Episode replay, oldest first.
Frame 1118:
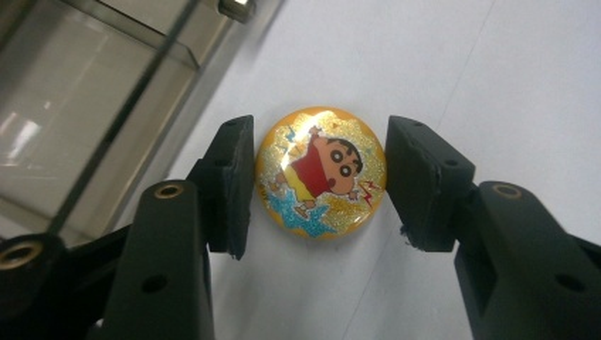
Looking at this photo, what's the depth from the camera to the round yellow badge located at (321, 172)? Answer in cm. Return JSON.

{"estimate_cm": 9.2}

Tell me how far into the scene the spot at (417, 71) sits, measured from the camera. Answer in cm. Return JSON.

{"estimate_cm": 12.7}

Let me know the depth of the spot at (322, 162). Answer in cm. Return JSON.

{"estimate_cm": 9.2}

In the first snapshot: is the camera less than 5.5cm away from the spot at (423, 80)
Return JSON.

{"estimate": false}

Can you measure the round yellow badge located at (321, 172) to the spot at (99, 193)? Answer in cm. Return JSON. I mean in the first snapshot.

{"estimate_cm": 8.3}

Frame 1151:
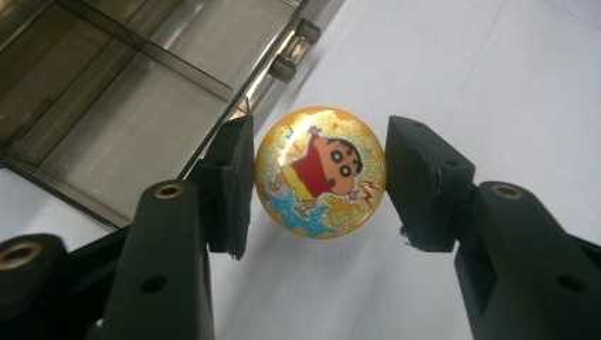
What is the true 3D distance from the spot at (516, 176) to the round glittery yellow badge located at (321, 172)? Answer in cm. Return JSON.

{"estimate_cm": 12.9}

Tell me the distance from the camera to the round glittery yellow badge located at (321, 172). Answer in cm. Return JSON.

{"estimate_cm": 9.3}

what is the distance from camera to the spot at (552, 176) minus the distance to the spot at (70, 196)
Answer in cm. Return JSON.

{"estimate_cm": 2.6}

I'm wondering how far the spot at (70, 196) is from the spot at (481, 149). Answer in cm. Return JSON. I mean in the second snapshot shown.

{"estimate_cm": 20.4}

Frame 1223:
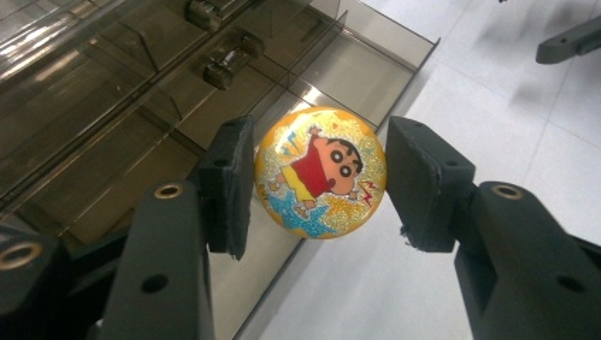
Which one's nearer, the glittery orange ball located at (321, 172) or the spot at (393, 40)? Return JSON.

{"estimate": "glittery orange ball located at (321, 172)"}

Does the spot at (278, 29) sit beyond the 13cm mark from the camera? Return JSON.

{"estimate": true}

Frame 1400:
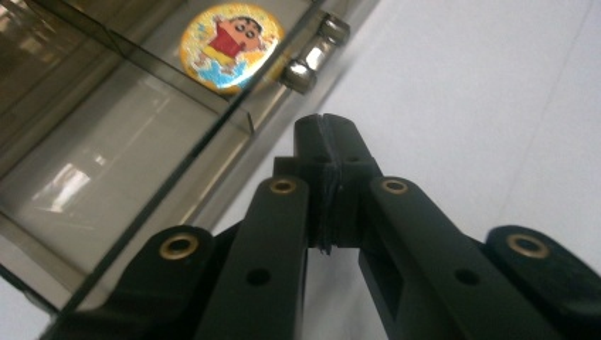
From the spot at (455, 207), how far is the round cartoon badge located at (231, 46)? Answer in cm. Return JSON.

{"estimate_cm": 10.7}

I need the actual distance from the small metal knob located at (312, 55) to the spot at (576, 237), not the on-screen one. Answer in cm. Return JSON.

{"estimate_cm": 11.5}

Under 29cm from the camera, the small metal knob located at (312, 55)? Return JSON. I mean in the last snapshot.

{"estimate": true}

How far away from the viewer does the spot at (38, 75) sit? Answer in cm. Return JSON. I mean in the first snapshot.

{"estimate_cm": 11.6}

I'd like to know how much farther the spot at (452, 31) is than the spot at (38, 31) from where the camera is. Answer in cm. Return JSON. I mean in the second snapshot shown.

{"estimate_cm": 2.9}

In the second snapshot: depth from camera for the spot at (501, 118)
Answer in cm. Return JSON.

{"estimate_cm": 17.1}

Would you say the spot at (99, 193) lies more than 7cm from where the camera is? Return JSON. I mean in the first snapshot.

{"estimate": true}

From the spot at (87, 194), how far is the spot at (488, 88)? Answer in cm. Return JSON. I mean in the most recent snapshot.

{"estimate_cm": 16.5}

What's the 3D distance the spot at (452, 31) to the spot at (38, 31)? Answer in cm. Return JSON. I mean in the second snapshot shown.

{"estimate_cm": 22.5}

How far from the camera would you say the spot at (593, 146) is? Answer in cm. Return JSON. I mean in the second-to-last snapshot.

{"estimate_cm": 21.2}

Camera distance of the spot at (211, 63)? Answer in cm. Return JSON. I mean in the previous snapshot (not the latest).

{"estimate_cm": 14.1}

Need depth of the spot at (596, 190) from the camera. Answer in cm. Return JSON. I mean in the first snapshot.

{"estimate_cm": 12.6}

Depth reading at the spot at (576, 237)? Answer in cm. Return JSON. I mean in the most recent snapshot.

{"estimate_cm": 10.8}

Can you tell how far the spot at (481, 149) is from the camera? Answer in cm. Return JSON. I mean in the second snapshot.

{"estimate_cm": 16.4}

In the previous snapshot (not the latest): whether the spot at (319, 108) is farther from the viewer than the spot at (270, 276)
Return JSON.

{"estimate": false}

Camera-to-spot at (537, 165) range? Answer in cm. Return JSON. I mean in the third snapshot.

{"estimate_cm": 20.1}

